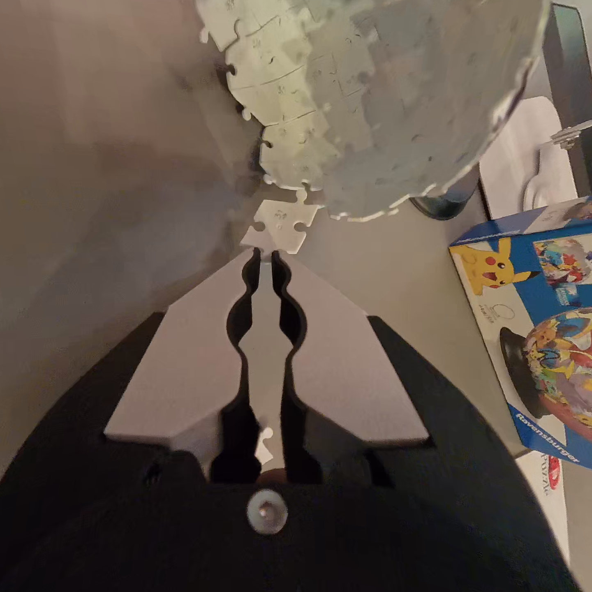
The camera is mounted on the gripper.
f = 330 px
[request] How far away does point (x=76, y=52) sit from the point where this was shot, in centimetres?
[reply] About 13.1 cm from the camera.
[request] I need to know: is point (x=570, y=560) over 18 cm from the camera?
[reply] Yep.
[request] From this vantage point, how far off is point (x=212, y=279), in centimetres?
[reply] 10.8 cm.
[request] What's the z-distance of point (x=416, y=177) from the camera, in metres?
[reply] It's roughly 0.139 m from the lens.
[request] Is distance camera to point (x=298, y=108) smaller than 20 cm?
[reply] Yep.
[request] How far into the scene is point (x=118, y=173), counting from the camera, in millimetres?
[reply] Around 140 mm.
